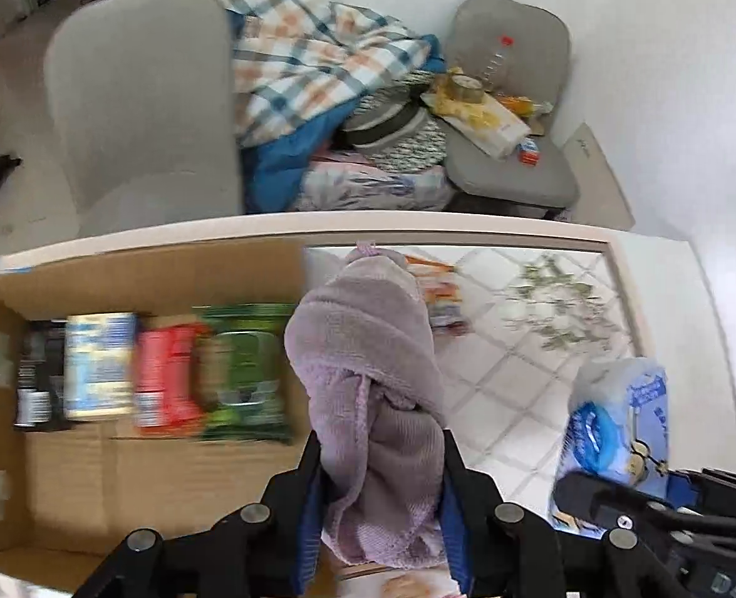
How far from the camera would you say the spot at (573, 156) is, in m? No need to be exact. The depth is 0.94 m.
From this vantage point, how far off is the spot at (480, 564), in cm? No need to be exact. The spot at (480, 564) sits about 6 cm away.
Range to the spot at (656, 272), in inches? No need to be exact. Its depth is about 19 in.
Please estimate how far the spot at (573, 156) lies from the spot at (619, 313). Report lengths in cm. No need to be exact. Roughly 71 cm in a straight line.
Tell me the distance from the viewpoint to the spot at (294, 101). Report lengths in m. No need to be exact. Somewhere near 0.71 m.
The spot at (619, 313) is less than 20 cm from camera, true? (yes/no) no
